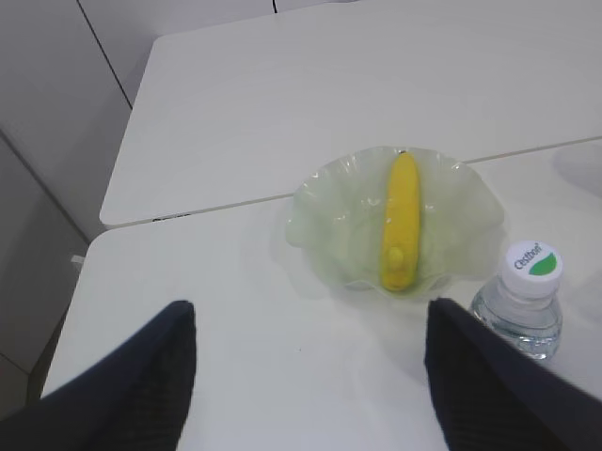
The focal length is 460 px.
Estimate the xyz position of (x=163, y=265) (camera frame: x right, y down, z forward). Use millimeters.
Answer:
(-165, 65, 553)

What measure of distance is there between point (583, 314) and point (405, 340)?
0.161m

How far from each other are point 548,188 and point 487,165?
75mm

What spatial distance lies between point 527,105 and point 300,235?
1.302 ft

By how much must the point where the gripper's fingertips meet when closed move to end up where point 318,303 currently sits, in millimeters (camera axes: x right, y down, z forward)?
(15, 61, 358)

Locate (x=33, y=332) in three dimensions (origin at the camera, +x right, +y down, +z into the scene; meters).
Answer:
(-0.736, 0.334, 1.284)

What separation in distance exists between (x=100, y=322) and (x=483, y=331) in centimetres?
49.4

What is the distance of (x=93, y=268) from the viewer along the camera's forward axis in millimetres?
569

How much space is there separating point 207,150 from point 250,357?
0.360 metres

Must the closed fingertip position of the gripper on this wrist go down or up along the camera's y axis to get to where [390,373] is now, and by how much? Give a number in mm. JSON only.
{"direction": "down", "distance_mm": 110}

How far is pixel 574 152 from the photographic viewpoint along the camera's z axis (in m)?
0.572

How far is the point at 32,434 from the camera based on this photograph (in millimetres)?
64

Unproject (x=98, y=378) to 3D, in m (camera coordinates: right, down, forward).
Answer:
(-0.035, 0.029, 0.081)

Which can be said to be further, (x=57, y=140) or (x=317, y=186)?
(x=57, y=140)

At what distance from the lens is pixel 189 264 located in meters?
0.547

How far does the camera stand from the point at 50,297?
1349mm

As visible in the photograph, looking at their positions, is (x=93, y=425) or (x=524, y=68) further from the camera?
(x=524, y=68)

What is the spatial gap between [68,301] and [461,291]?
131.2 centimetres

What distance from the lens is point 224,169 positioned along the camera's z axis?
66.5cm

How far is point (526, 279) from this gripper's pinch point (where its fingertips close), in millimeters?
189

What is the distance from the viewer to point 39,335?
1304mm

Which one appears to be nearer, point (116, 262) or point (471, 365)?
point (471, 365)

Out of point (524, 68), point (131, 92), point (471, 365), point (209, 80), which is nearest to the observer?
point (471, 365)

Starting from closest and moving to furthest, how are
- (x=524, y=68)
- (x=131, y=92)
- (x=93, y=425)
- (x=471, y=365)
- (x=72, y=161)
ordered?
(x=93, y=425) < (x=471, y=365) < (x=524, y=68) < (x=131, y=92) < (x=72, y=161)

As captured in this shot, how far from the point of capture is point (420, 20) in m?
0.890

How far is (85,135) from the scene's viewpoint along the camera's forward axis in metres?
1.199

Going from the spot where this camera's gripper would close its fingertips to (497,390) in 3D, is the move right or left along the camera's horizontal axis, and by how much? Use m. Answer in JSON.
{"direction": "right", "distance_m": 0.031}
